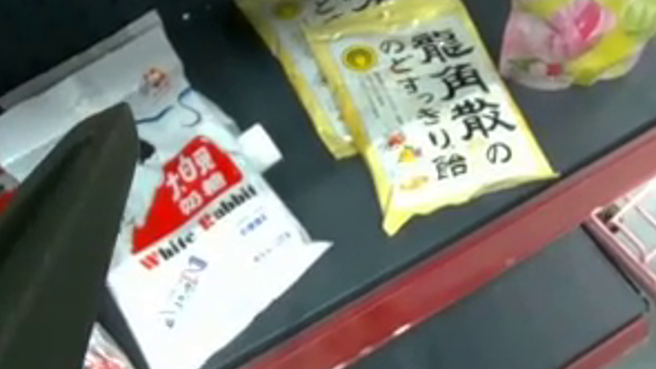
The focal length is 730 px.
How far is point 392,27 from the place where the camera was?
57.0 cm

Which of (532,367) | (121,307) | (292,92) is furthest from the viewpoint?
(532,367)

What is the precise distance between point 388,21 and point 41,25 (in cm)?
25.9

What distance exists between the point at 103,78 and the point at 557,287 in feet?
2.02

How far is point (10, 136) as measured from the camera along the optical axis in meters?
0.49

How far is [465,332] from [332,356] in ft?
1.38

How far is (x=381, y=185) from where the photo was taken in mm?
506

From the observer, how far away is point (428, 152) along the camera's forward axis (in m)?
0.51

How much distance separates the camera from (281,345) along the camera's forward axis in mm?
470

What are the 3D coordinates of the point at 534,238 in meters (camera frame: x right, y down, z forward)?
(0.155, 0.041, 0.540)

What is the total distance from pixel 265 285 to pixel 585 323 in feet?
1.77

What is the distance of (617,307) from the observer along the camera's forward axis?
87.7 cm

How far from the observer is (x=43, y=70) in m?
0.57

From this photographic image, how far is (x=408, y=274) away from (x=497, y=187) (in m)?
0.09

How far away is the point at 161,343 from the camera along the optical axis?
0.46 metres

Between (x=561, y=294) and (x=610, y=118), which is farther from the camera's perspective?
(x=561, y=294)

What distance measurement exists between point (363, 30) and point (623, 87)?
8.30 inches

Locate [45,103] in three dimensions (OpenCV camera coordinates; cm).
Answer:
(-18.8, -5.4, 49.9)

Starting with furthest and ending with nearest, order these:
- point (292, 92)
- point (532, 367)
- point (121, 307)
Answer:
point (532, 367) > point (292, 92) > point (121, 307)

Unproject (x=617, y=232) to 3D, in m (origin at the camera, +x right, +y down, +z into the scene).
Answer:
(0.398, 0.067, 0.986)

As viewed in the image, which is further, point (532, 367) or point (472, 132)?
point (532, 367)

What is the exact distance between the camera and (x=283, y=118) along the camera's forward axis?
1.817 ft
